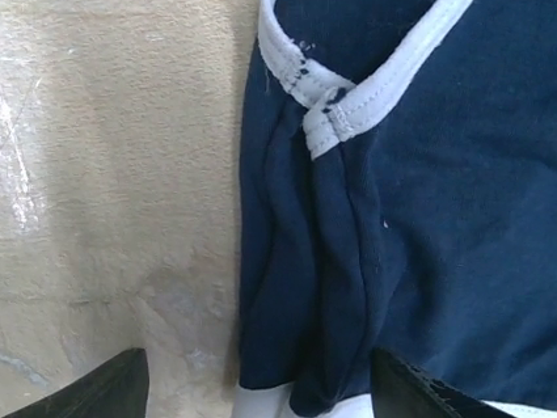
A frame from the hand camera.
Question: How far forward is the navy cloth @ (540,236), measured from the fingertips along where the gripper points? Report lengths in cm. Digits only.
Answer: 2.1

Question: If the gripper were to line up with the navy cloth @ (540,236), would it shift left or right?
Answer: right

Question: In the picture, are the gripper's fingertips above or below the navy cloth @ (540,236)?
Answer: below

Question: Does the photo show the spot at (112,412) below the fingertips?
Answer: yes

